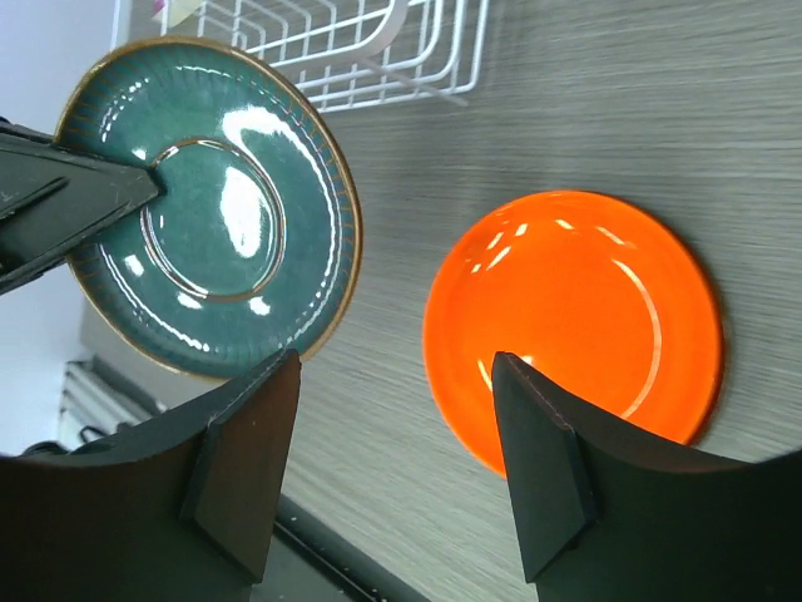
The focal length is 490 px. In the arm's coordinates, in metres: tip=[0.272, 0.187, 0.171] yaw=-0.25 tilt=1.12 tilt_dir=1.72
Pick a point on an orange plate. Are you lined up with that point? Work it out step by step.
Orange plate: at (577, 320)
Spot straight below the gripper: (565, 356)
Error right in the image ≈ 0.007 m
Error up in the image ≈ 0.019 m
Image right, in the arm's axes = (cos(yaw), sin(yaw)) = (cos(-0.25), sin(-0.25)) = (0.969, -0.247)
Image up, in the arm's axes = (-sin(yaw), cos(yaw)) = (0.247, 0.969)
Move = error right × image right + error up × image up = 0.007 × (0.969, -0.247) + 0.019 × (0.247, 0.969) = (0.011, 0.017) m
Target = tip + move = (0.272, 0.187) + (0.011, 0.017) = (0.283, 0.204) m
Distance to move = √(0.011² + 0.017²) = 0.02025 m
Lined up (within 0.02 m)? 0.02025 ≥ 0.02, so no
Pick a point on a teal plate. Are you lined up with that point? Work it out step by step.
Teal plate: at (214, 207)
Spot straight below the gripper: (565, 356)
Error right in the image ≈ -0.088 m
Error up in the image ≈ 0.060 m
Image right, in the arm's axes = (cos(yaw), sin(yaw)) = (cos(-0.25), sin(-0.25)) = (0.969, -0.247)
Image up, in the arm's axes = (-sin(yaw), cos(yaw)) = (0.247, 0.969)
Move = error right × image right + error up × image up = -0.088 × (0.969, -0.247) + 0.060 × (0.247, 0.969) = (-0.070, 0.080) m
Target = tip + move = (0.272, 0.187) + (-0.070, 0.080) = (0.202, 0.267) m
Distance to move = √((-0.070)² + 0.080²) = 0.106 m
Lined up (within 0.02 m)? 0.106 ≥ 0.02, so no
